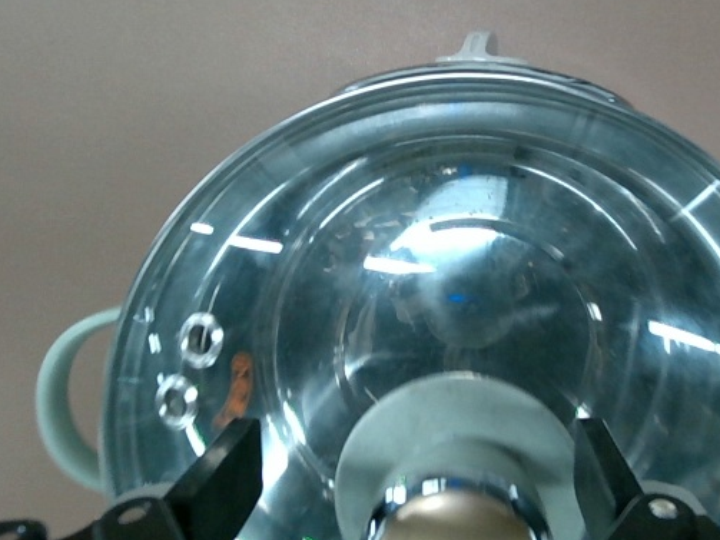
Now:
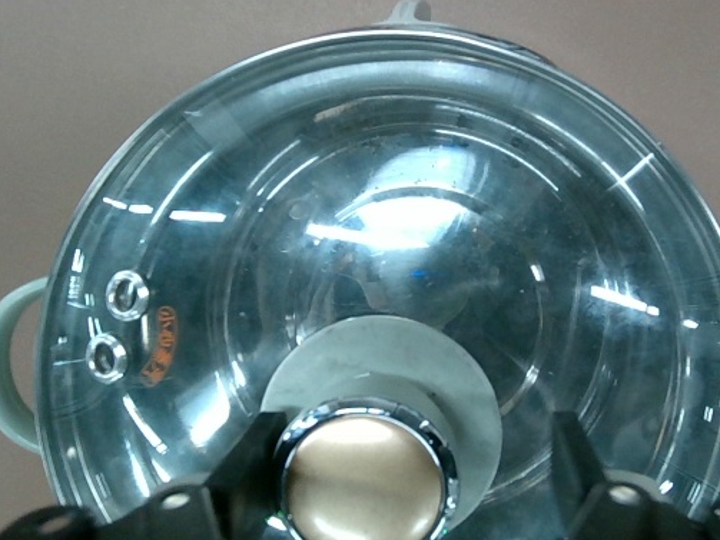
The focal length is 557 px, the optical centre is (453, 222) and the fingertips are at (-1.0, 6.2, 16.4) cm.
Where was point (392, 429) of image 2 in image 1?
[482, 500]
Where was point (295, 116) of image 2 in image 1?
[357, 154]
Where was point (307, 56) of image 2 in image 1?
[373, 100]
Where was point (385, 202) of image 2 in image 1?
[439, 232]
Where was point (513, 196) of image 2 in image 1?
[568, 228]
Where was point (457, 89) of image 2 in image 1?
[517, 126]
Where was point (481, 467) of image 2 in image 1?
[569, 527]
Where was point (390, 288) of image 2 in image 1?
[439, 318]
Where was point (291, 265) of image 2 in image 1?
[341, 294]
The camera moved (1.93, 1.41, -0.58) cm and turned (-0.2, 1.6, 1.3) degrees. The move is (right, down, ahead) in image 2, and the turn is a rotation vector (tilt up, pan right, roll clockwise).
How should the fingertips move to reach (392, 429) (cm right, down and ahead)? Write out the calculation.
Same point in image 1: (482, 500)
Lens distortion: small
With the camera's turn undone = (482, 500) rotated by (0.2, -1.6, -1.3) degrees = (473, 497)
Shift in x = 473 - 392 = 81 px
Pixels from centre = 473 - 453 = 20 px
Depth = (focal length * move right - pixels from centre * move ahead) / shift = (557 * 1.93 - 20 * (-0.58)) / 81 = (1075.01 - (-11.6)) / 81 = 1086.61 / 81 = 13.4 cm
Right of the camera = (x - centre x) * depth / focal length = (392 - 453) * 13.4 / 557 = -1.5 cm
Down from the camera = (y - centre y) * depth / focal length = (429 - 222) * 13.4 / 557 = 5.0 cm
Offset = (right, down, depth) - fingertips = (-1.5, 5.0, 13.4) - (-1.0, 6.2, 16.4) = (-0.5, -1.2, -3.0) cm
Between the fingers? maybe
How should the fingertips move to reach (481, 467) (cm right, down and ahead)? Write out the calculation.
Same point in image 1: (569, 527)
Lens distortion: small
With the camera's turn undone = (569, 527) rotated by (0.2, -1.6, -1.3) degrees = (559, 520)
Shift in x = 559 - 481 = 78 px
Pixels from centre = 559 - 453 = 106 px
Depth = (focal length * move right - pixels from centre * move ahead) / shift = (557 * 1.93 - 106 * (-0.58)) / 78 = (1075.01 - (-61.48)) / 78 = 1136.49 / 78 = 14.6 cm
Right of the camera = (x - centre x) * depth / focal length = (481 - 453) * 14.6 / 557 = 0.7 cm
Down from the camera = (y - centre y) * depth / focal length = (467 - 222) * 14.6 / 557 = 6.4 cm
Offset = (right, down, depth) - fingertips = (0.7, 6.4, 14.6) - (-1.0, 6.2, 16.4) = (1.7, 0.2, -1.8) cm
Between the fingers? yes
